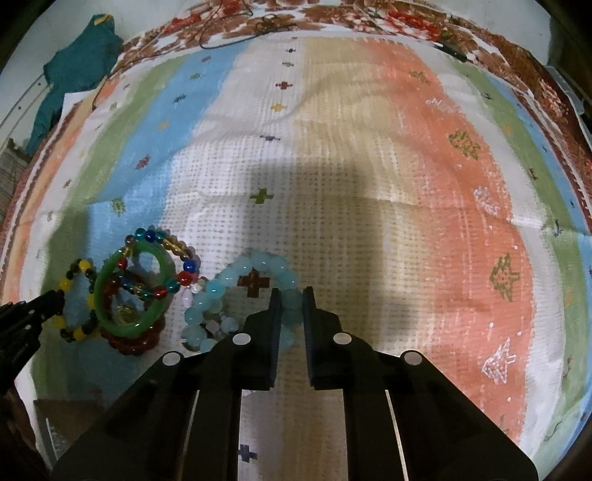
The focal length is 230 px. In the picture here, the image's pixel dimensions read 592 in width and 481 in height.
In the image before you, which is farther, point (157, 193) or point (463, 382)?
point (157, 193)

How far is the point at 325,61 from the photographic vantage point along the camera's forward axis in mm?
242

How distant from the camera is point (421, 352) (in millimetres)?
113

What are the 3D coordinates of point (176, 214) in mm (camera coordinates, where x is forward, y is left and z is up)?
(158, 92, 21)

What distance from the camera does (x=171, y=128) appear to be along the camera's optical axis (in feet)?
0.678

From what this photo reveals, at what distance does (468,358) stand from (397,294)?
0.248ft

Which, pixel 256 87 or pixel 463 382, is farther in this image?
pixel 256 87

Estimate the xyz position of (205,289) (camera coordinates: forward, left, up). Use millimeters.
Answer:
(133, 56, -30)

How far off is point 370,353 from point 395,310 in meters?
0.063

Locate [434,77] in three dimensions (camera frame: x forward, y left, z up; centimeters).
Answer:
(22.9, -21.1, 25.1)

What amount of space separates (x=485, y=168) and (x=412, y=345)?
18.4 centimetres

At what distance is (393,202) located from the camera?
147 millimetres

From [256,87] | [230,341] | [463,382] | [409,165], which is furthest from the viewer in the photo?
[256,87]

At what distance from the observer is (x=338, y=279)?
132mm

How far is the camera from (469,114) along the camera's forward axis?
194mm

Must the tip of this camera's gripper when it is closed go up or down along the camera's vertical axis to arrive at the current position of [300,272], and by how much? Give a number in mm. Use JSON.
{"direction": "up", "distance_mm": 18}

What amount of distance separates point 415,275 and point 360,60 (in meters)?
0.303

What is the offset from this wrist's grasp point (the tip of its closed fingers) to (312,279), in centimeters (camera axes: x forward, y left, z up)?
(0.4, -0.9, 1.4)

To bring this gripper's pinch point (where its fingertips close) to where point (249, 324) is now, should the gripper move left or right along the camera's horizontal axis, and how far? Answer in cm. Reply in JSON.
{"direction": "left", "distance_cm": 2.0}

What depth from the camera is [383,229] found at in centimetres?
14.1

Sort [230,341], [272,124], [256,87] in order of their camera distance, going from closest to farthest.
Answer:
[230,341] < [272,124] < [256,87]

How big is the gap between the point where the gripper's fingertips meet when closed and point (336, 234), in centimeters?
5.0

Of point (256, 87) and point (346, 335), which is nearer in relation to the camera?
point (346, 335)

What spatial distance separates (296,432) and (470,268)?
157 mm

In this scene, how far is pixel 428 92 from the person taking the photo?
208mm

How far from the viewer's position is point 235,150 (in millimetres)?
172

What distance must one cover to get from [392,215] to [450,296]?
0.068m
